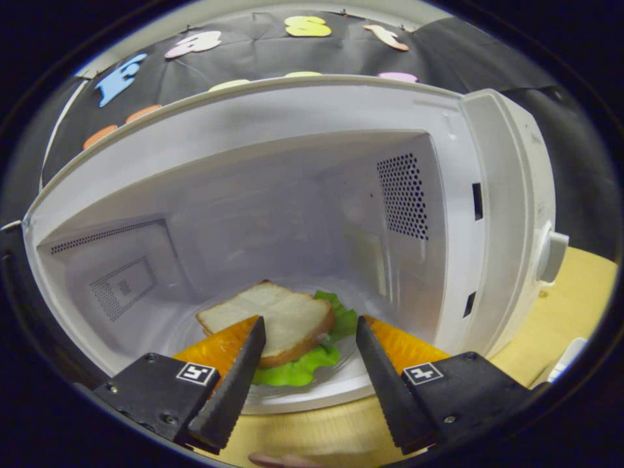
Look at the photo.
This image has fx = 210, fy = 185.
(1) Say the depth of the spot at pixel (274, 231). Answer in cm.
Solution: Around 37.1 cm
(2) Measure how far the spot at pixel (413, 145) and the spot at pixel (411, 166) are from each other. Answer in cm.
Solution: Around 1.5 cm
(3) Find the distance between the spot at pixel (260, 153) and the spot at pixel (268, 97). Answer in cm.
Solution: Around 3.0 cm
